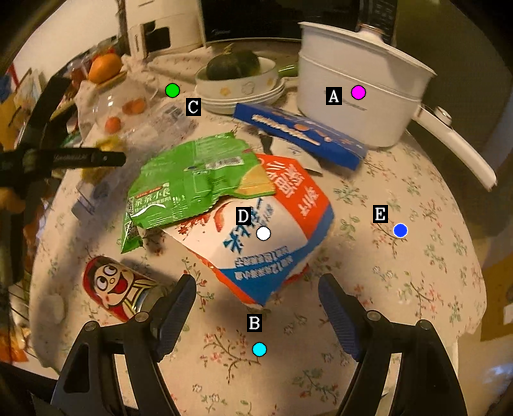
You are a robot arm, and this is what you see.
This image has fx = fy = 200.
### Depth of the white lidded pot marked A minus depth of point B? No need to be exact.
4 cm

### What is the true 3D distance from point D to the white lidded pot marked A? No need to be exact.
23 cm

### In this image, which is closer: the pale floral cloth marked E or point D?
Point D

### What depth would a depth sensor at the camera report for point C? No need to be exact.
41 cm

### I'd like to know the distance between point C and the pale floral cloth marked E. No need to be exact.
60 cm

